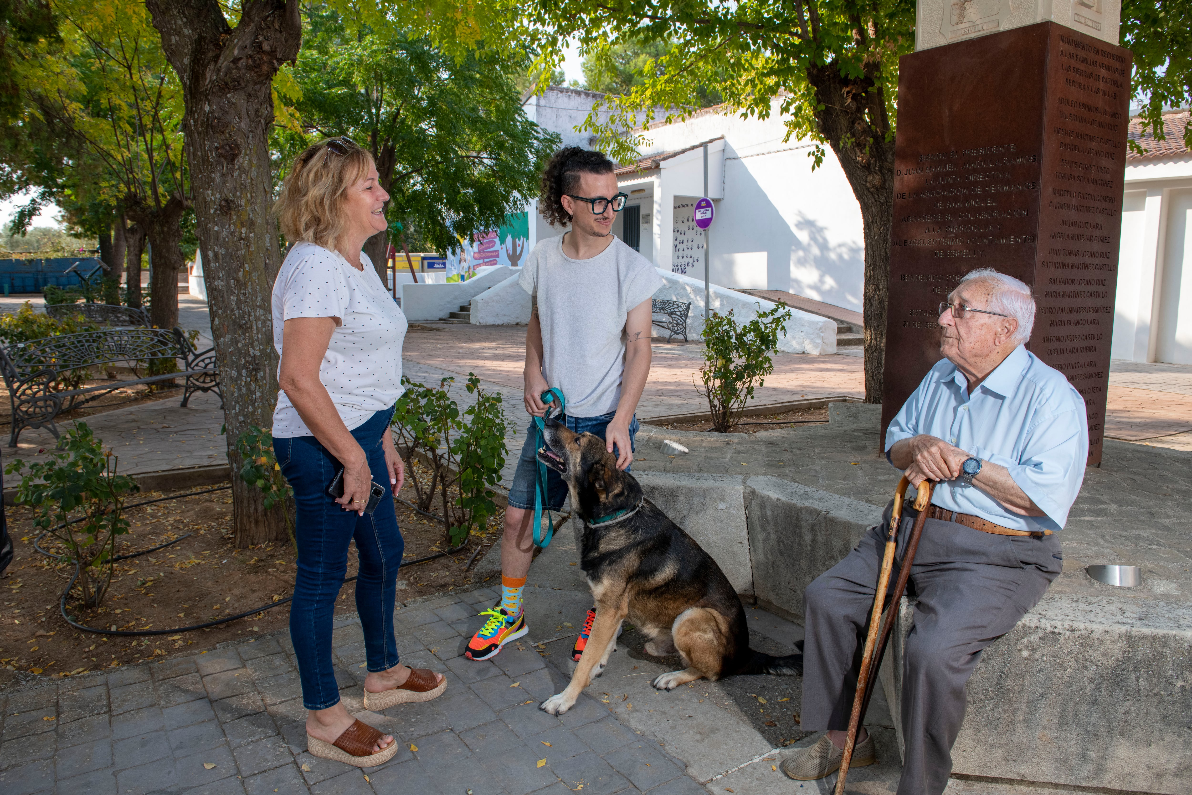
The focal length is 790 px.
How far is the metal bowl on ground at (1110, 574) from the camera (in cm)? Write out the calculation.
Edge pixels: (1087, 572), (1140, 576)
Actual size ≈ 19.2 cm
Size in pixels = √((1140 − 1087)² + (576 − 572)²) = 53 px
Depth = focal length × actual size ÷ size in pixels = 790 × 19.2 ÷ 53 = 286.2 cm
